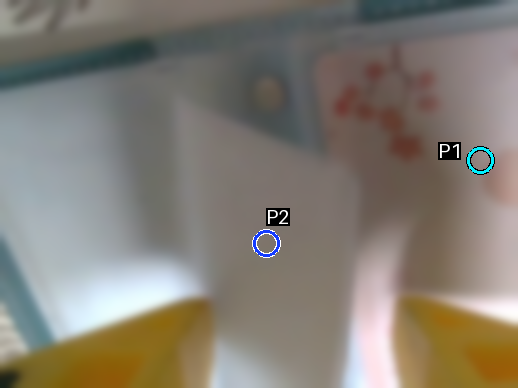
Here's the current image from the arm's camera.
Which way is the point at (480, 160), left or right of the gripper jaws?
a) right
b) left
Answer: a
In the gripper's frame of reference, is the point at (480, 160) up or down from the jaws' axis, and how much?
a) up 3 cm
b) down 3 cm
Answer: a
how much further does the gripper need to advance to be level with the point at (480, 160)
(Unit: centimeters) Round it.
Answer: 1 cm.
